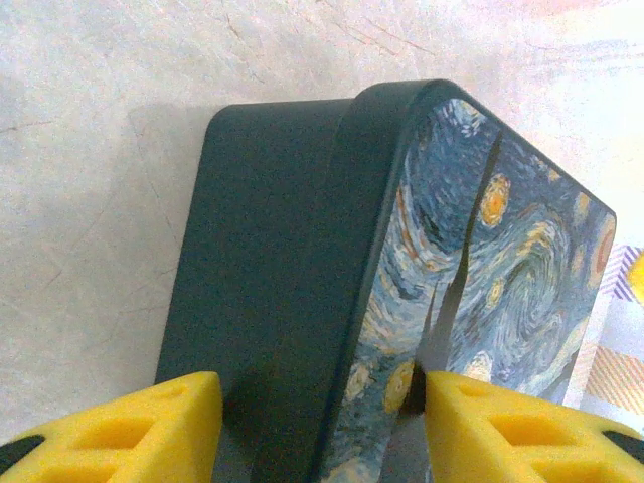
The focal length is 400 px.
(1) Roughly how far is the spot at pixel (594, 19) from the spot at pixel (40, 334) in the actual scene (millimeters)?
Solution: 400 mm.
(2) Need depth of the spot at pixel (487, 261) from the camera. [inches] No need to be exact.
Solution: 4 in.
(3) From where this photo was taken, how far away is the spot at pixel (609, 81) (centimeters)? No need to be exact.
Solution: 36 cm.
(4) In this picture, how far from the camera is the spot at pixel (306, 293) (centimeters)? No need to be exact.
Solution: 8 cm.
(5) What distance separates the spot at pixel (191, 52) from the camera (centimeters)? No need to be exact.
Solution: 11 cm.
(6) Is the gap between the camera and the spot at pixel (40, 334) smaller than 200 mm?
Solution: Yes.
